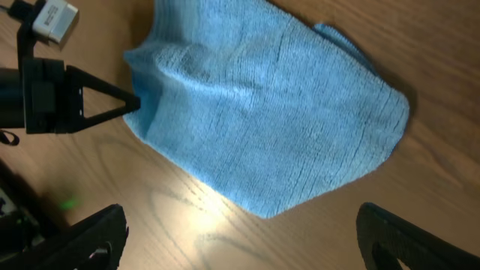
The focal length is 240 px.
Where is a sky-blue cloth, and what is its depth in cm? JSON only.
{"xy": [272, 112], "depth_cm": 26.5}
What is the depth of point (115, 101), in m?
0.342
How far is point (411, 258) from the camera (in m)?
0.065
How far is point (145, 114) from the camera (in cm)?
31.5
